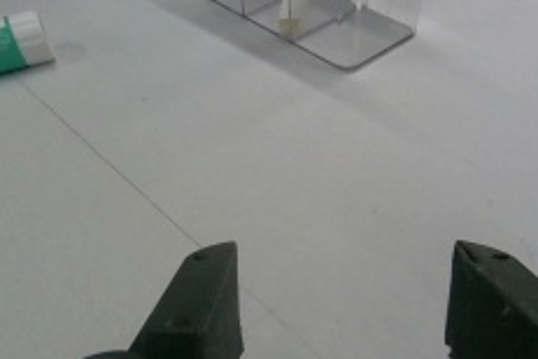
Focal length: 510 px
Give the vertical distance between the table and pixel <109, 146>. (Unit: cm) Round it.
0 centimetres

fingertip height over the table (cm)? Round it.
6 centimetres

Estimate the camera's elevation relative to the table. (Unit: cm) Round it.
15 centimetres

